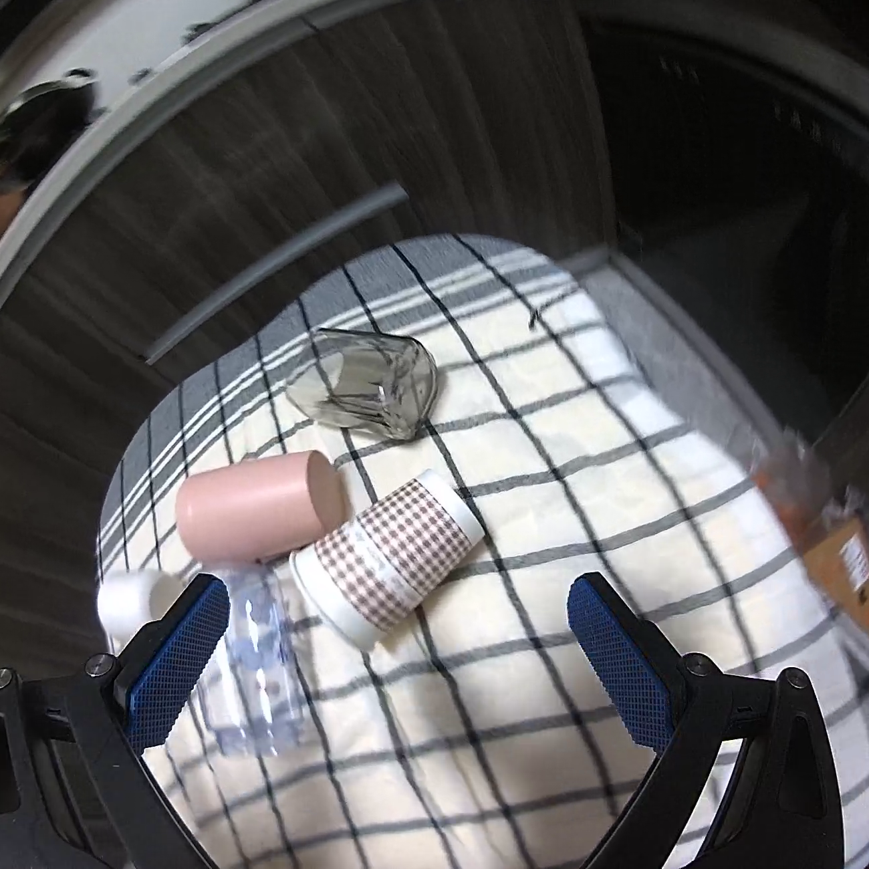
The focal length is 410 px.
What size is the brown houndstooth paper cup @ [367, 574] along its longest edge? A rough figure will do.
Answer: Approx. 9 cm.
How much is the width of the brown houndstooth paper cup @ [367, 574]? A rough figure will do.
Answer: Approx. 6 cm.
